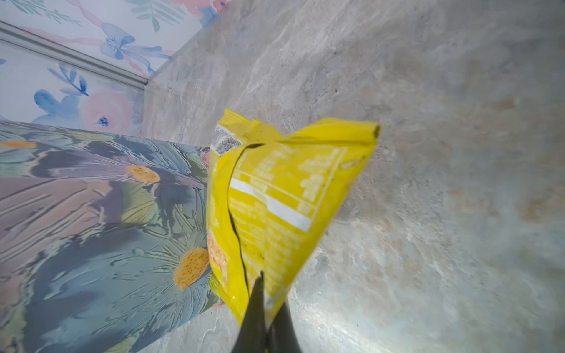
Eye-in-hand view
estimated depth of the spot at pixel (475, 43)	14 centimetres
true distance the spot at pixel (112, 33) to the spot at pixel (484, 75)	65 centimetres
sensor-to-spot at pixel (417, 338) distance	15 centimetres
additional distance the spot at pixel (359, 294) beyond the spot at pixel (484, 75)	4 centimetres
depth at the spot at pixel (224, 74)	34 centimetres
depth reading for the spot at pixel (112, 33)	46 centimetres
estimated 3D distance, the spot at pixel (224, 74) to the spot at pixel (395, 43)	25 centimetres
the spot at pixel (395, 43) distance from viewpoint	17 centimetres
